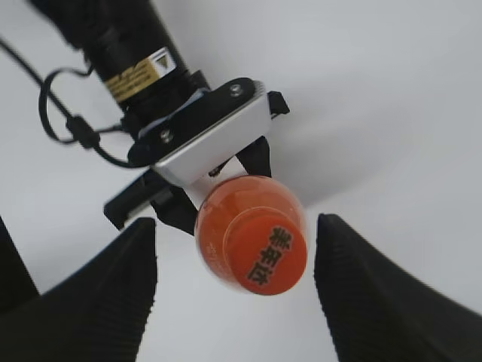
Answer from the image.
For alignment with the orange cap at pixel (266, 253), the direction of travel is right.
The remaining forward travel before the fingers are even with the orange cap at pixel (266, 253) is 0.8 centimeters.
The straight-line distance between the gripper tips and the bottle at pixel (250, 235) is 1.3 centimeters.
